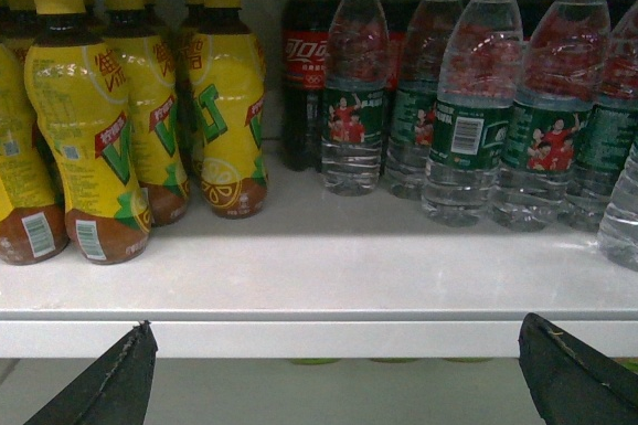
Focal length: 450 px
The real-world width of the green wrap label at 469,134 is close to 6.0cm.
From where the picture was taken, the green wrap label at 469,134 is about 38.2cm away.
